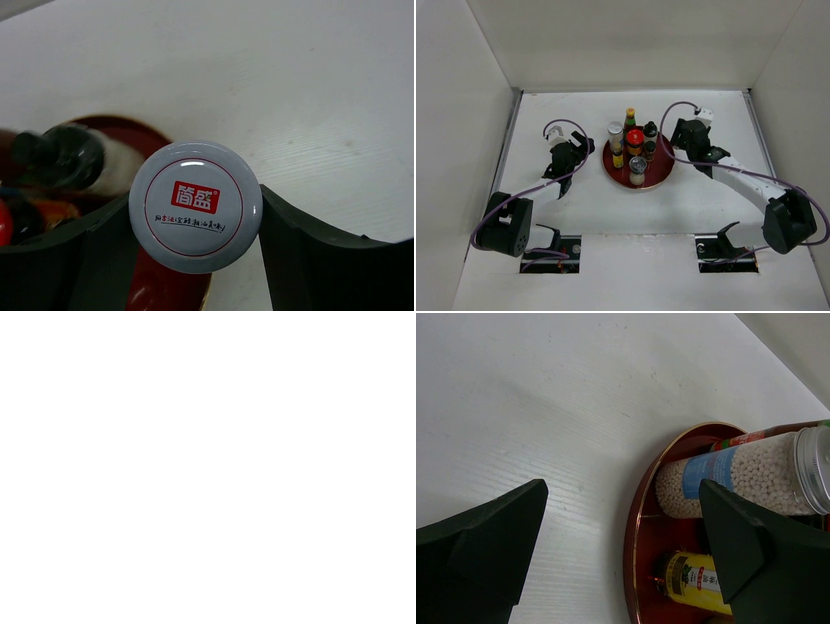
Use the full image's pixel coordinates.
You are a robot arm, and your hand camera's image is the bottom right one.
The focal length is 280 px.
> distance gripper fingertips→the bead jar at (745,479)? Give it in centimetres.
10.1 centimetres
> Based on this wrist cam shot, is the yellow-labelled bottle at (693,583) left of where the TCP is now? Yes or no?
no
